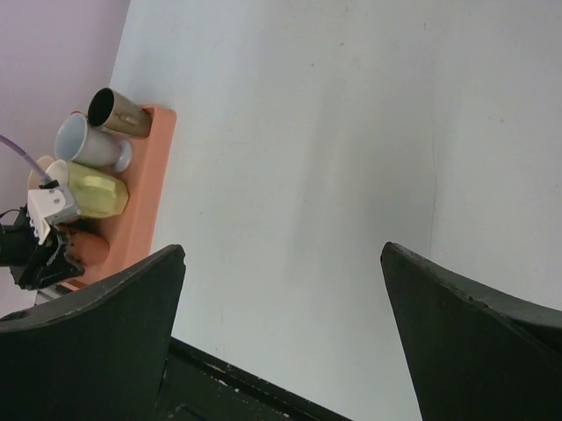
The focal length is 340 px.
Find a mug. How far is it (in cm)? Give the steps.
Pixel: (100, 195)
Edge pixels: (58, 181), (123, 206)
Size in the image = sqrt((123 - 58)**2 + (206 - 181)**2) = 70 px
Actual size ~ 10.4 cm
Distance from the camera = focal length * actual size / size in the image = 340 * 10.4 / 70 = 50.5 cm
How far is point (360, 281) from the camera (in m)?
0.395
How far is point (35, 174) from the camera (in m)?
0.619
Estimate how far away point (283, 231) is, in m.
0.456
